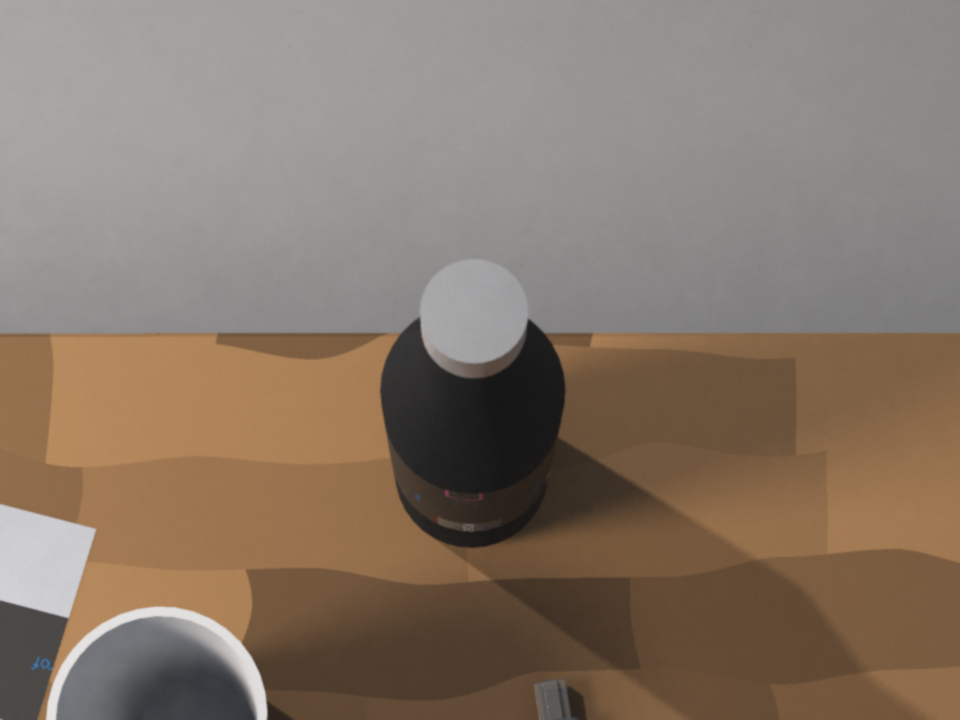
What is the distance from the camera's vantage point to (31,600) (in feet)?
2.461

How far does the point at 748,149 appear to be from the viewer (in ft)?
4.977

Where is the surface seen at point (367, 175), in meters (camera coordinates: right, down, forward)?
(-0.087, -0.143, 1.509)

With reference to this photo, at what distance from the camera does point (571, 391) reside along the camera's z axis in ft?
2.535

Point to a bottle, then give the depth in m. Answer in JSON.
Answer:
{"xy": [472, 407], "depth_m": 0.585}

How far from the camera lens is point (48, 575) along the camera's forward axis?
0.753 meters

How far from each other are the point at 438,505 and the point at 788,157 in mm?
898

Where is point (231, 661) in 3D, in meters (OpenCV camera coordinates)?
(-0.086, 0.104, 0.676)

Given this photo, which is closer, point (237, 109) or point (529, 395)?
point (529, 395)

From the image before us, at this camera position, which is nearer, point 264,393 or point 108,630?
point 108,630

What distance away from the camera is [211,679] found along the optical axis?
0.740 metres

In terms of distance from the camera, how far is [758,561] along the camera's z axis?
75.6 cm

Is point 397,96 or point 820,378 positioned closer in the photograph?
point 820,378

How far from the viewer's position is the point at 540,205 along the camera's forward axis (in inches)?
59.23

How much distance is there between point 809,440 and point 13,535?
0.313 meters

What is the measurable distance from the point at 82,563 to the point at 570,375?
20.4 cm

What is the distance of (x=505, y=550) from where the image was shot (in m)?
0.757

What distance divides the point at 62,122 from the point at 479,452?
0.989m
